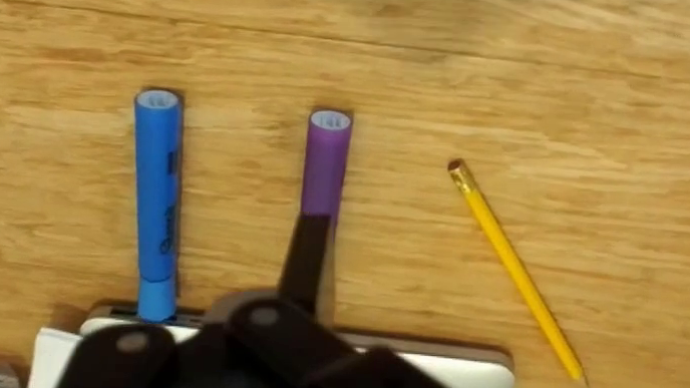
The camera sees the counter seen at column 629, row 116 at a depth of 29.7 cm.
Seen from the camera, of the spot at pixel column 382, row 313 and the spot at pixel column 306, row 330 the further one is the spot at pixel column 382, row 313.
The camera sees the purple marker seen at column 326, row 171 at a depth of 31.2 cm.
Relative to the camera, the spot at pixel column 350, row 167 sits at a depth of 32.7 cm.
